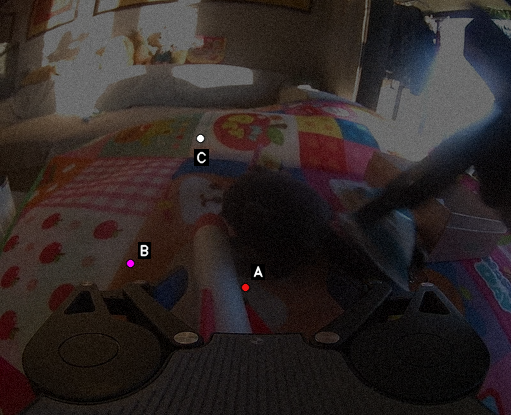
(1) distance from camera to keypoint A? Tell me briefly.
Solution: Roughly 17.6 cm.
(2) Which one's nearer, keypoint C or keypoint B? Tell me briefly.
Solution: Keypoint B is closer.
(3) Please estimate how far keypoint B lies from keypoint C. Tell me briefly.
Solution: Approximately 30.2 cm.
